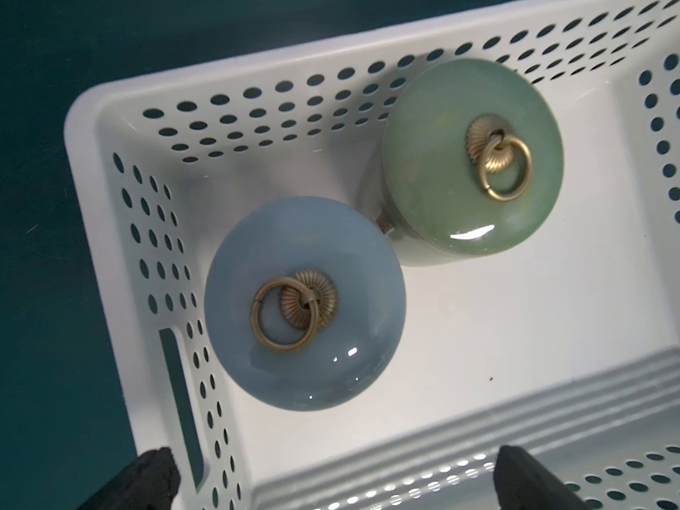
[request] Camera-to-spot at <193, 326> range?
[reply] About 17.7 centimetres.
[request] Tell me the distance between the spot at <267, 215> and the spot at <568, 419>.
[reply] About 23.8 centimetres.
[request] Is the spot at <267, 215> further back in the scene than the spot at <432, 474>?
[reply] Nope.
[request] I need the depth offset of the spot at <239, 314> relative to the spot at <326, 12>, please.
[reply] About -10.7 centimetres.
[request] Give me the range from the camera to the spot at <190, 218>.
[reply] About 20.5 centimetres.
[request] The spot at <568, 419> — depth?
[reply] About 22.4 centimetres.
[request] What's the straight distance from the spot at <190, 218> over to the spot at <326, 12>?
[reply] About 15.9 centimetres.
